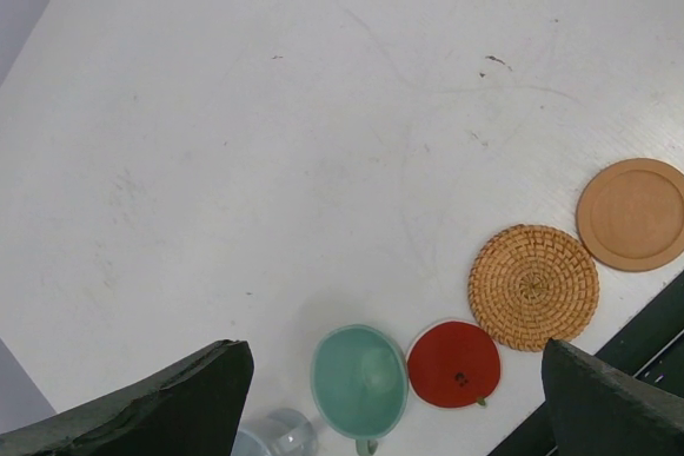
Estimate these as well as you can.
What side-to-side motion aligns the claw with the mint green cup (mm)? Return JSON. Positive means right.
Answer:
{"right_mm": -34}
Forward gap along the approach axis between gripper tips and the mint green cup (mm)? Return JSON.
Answer:
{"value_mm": 158}
